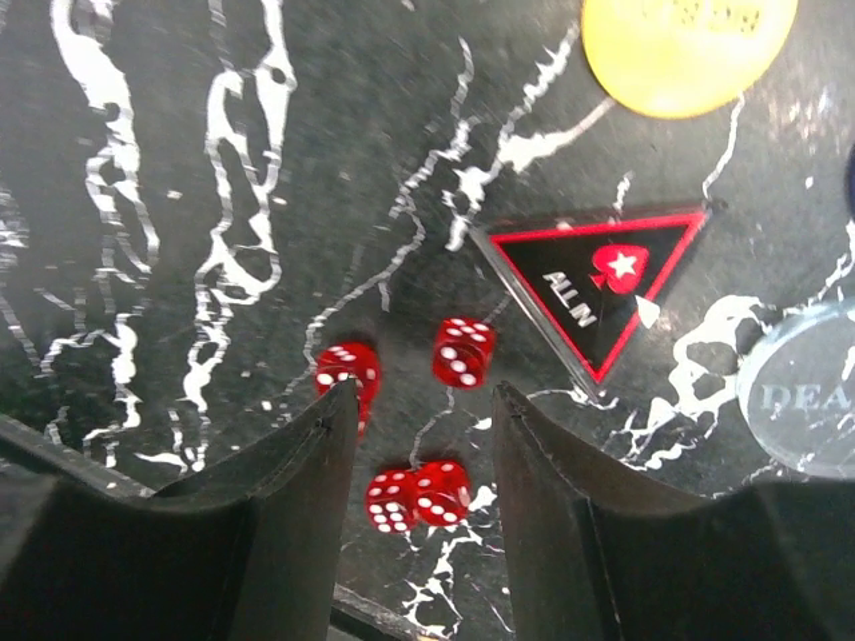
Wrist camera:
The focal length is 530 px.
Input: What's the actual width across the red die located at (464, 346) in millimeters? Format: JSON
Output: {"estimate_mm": 18}
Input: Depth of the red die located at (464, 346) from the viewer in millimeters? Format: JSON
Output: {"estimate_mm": 165}
